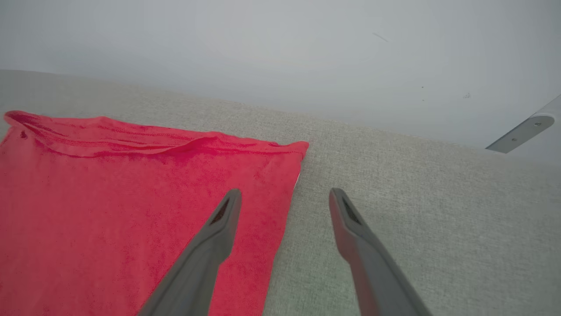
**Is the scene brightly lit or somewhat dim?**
The scene is somewhat dim, with soft, muted lighting.

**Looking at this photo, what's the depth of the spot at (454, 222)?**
Approx. 213 mm.

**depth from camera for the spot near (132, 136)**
Approx. 274 mm.

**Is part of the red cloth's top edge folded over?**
Yes, the red cloth has a fold along its top edge.

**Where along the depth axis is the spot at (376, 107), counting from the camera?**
Approx. 380 mm.

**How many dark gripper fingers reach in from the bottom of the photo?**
Two dark gripper fingers reach in from the bottom.

